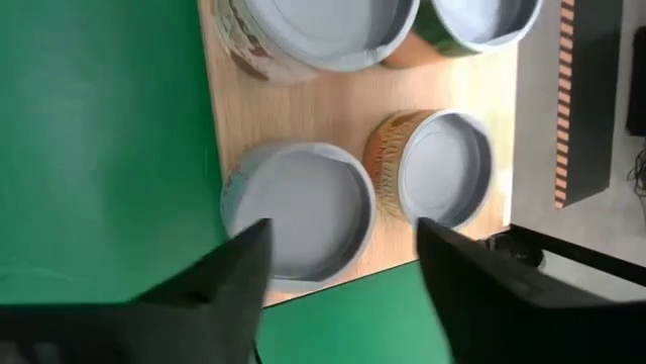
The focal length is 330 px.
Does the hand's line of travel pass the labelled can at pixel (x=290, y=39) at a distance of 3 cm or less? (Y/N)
N.

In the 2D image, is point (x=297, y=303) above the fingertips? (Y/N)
N.

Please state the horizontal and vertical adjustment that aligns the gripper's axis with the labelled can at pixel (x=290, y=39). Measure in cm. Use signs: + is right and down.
(-2.0, -6.1)

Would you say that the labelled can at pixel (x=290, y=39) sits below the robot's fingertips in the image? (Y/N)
N.

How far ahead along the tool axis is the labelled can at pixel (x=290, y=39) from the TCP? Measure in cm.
1.4

